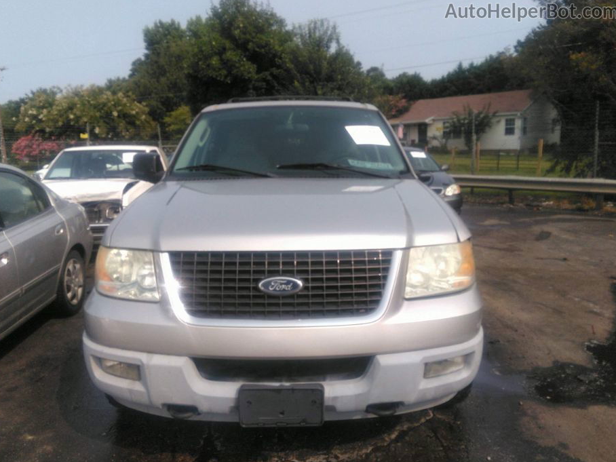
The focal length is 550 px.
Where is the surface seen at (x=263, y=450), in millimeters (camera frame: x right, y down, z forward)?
(-233, 1148, 2887)

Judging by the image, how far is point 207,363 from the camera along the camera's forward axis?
97.3 inches

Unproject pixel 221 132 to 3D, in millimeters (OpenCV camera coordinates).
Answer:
(-646, -734, 4121)

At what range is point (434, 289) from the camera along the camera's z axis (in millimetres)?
2595

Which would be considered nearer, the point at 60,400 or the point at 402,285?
the point at 402,285

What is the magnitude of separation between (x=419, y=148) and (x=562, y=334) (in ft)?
20.6

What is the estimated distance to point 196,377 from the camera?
95.3 inches

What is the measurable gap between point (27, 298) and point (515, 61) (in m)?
30.9

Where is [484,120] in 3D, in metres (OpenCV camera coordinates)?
(11.76, -7.36, 37.15)

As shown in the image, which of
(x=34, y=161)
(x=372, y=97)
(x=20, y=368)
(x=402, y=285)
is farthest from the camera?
(x=34, y=161)

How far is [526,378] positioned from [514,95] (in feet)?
145

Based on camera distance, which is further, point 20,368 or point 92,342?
point 20,368

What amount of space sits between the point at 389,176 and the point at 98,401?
2.32 meters

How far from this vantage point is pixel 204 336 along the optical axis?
237 centimetres

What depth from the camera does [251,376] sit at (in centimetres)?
246

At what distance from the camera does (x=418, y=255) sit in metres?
2.57

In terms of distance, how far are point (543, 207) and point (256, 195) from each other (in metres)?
10.9

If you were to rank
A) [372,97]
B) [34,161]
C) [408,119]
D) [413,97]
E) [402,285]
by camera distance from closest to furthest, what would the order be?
[402,285]
[372,97]
[34,161]
[408,119]
[413,97]

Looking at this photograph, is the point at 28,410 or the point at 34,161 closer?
the point at 28,410

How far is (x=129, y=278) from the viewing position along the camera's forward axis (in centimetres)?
258

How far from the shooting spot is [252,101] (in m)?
4.68

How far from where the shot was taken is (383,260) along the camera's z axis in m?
2.49

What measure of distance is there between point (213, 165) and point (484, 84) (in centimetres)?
6425
